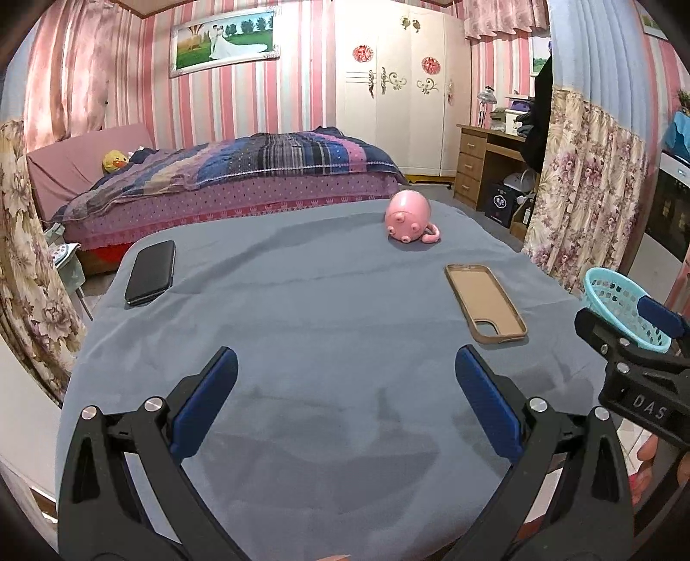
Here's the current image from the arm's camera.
**Question:** Range to the spot at pixel (x=374, y=399)?
[1] 0.44 metres
[2] 0.09 metres
[3] 0.04 metres
[4] 0.20 metres
**Answer:** 4

**Question:** The spot at pixel (x=163, y=156) or the spot at pixel (x=188, y=130): which one is nearer the camera?
[1] the spot at pixel (x=163, y=156)
[2] the spot at pixel (x=188, y=130)
**Answer:** 1

**Question:** How far is the spot at pixel (x=257, y=85) to the spot at pixel (x=188, y=130)?
[1] 1.38 metres
[2] 0.96 metres
**Answer:** 2

**Question:** The spot at pixel (x=407, y=61) and the spot at pixel (x=163, y=156): distance?
[1] 2.66 metres
[2] 5.68 metres
**Answer:** 1

**Question:** What's the depth to the spot at pixel (x=236, y=214)?
[1] 0.17 metres
[2] 0.33 metres
[3] 0.63 metres
[4] 1.20 metres
**Answer:** 4

**Question:** So how far is the spot at pixel (x=236, y=214) from the spot at pixel (x=550, y=172)?
[1] 2.73 metres
[2] 1.38 metres
**Answer:** 2

**Question:** Is the spot at pixel (x=550, y=172) more than 0.3 metres from where the picture was taken?
[1] No
[2] Yes
**Answer:** 2

